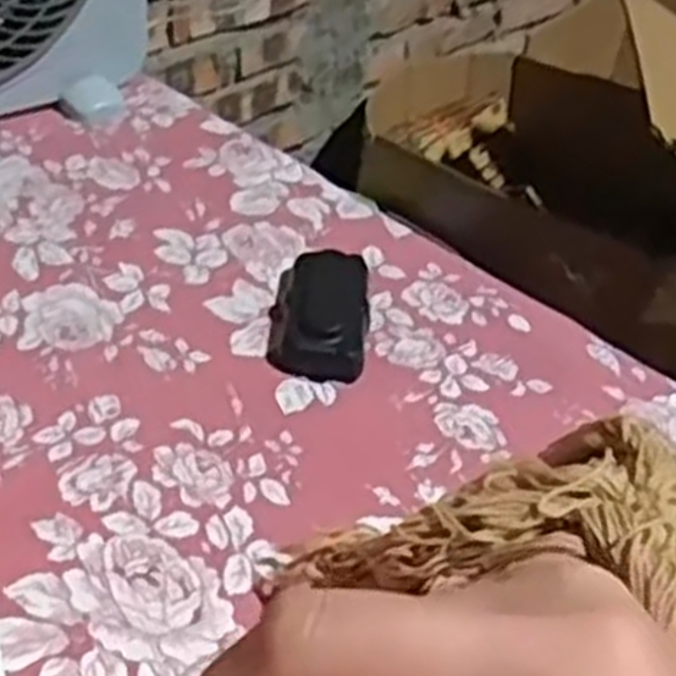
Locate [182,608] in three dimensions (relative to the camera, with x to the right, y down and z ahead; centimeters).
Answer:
(-7.1, 12.3, 49.3)

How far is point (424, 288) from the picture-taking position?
2.305 feet

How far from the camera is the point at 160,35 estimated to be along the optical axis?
1220 millimetres

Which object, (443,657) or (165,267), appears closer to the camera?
(443,657)

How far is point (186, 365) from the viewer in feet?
2.050

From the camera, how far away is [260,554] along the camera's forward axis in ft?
1.707

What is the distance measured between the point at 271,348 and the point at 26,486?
0.167 m

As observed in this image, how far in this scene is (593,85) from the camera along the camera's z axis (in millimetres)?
1494

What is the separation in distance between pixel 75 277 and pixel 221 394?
0.472 ft

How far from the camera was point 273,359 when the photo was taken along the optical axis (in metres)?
0.634

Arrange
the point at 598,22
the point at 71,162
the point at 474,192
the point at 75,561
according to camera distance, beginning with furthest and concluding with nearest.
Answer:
the point at 598,22
the point at 474,192
the point at 71,162
the point at 75,561

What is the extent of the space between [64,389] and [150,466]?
0.077 m

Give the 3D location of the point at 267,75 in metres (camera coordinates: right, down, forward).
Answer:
(-0.091, -0.338, 1.390)

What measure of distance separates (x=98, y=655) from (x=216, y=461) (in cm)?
12.7

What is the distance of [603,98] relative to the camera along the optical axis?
1.485m

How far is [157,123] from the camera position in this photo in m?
0.843

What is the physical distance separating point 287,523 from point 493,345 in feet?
0.632

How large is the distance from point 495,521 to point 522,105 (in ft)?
4.159

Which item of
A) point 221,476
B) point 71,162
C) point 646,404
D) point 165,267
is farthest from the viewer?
point 71,162

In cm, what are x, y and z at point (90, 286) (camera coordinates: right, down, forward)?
(-15.5, -3.2, 67.5)

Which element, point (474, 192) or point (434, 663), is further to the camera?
point (474, 192)

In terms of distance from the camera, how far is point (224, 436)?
0.583 meters

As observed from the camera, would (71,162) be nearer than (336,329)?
No
